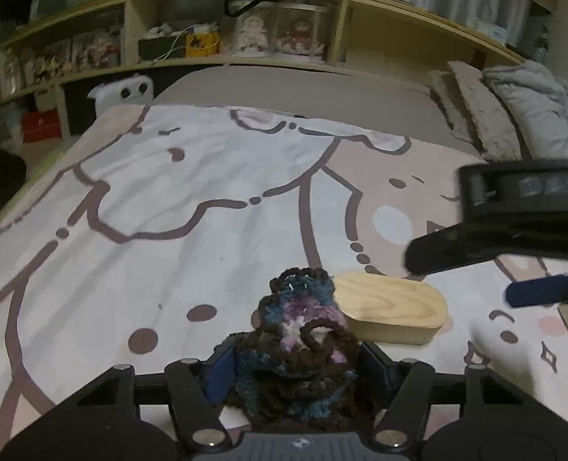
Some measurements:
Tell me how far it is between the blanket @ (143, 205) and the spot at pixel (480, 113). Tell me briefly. Approximately 798 mm.
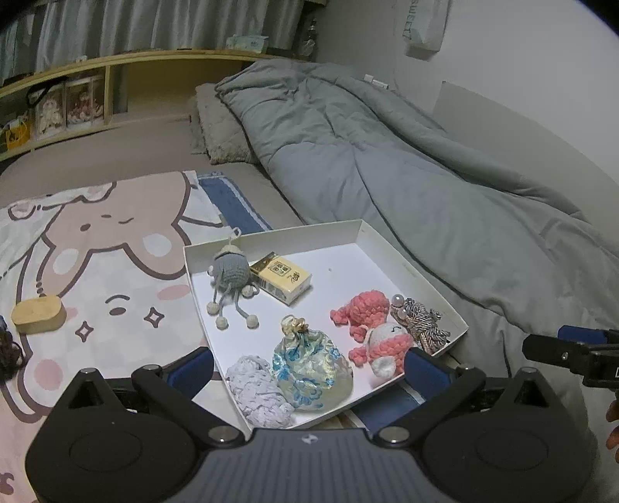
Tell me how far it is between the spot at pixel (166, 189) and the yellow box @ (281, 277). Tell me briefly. Approximately 363 mm.
